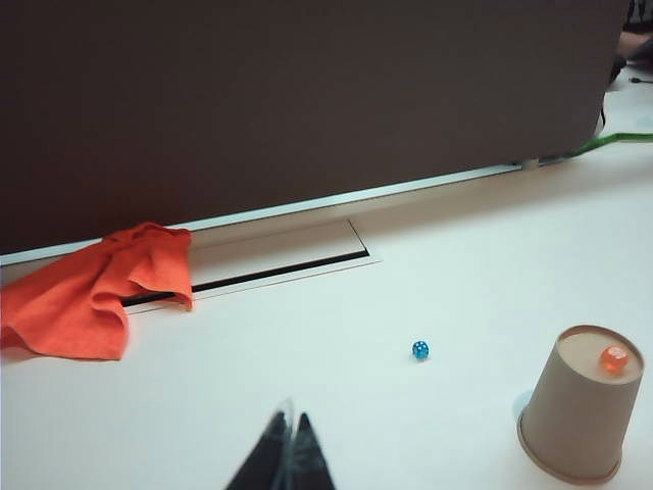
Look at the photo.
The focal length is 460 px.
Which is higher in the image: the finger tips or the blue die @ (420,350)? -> The blue die @ (420,350).
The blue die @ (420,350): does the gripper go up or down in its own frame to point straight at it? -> down
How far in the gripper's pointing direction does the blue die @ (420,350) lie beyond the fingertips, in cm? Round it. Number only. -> 26
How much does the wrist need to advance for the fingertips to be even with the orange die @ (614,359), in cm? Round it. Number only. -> 16
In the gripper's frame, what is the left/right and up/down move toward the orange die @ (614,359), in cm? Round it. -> 19 to the right, 13 down
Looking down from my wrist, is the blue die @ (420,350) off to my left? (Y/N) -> N.
